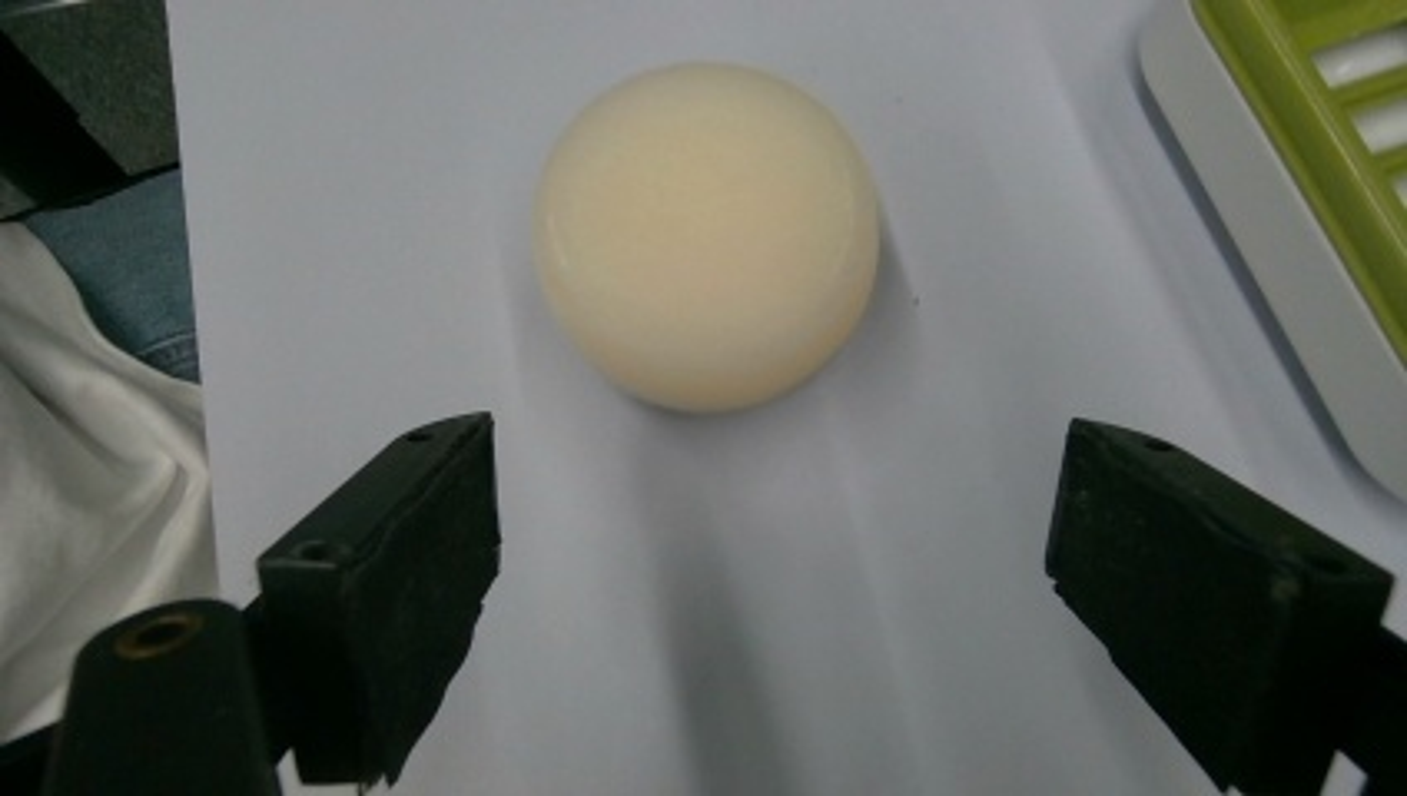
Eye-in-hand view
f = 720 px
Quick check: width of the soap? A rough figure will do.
62 mm.

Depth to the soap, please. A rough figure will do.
126 mm.

